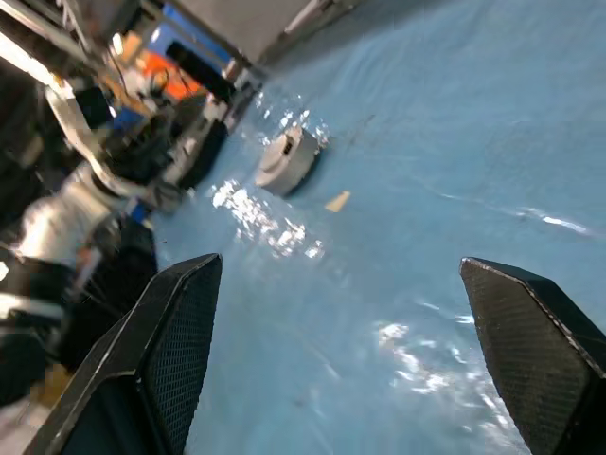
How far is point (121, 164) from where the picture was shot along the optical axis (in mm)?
404

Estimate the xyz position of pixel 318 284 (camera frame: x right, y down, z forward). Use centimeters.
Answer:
(1.7, 4.5, 31.3)

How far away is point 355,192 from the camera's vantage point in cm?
33.4

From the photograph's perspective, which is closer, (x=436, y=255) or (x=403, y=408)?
(x=403, y=408)

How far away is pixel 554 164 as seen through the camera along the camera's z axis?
19.6 centimetres

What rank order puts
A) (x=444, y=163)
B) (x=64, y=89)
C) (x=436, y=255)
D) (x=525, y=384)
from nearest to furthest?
(x=525, y=384)
(x=436, y=255)
(x=444, y=163)
(x=64, y=89)

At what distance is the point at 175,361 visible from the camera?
0.227ft

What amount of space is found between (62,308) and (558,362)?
45.8 cm

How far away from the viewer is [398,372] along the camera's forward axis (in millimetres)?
211

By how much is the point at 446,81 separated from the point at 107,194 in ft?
1.225

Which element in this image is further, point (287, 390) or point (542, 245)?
point (287, 390)

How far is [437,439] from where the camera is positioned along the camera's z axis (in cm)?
17.5

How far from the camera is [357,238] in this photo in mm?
300

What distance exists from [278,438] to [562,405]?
0.777 ft

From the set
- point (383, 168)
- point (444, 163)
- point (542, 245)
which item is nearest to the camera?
point (542, 245)

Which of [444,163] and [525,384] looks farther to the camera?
[444,163]

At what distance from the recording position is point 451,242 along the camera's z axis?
225mm

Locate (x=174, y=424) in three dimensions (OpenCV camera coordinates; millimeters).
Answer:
(-22, 35, 68)

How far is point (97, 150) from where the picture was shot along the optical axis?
398 millimetres

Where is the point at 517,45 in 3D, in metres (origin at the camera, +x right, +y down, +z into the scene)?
(0.154, -0.130, 0.260)

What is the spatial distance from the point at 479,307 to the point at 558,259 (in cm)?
10.8

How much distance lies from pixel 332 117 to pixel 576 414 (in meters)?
0.427
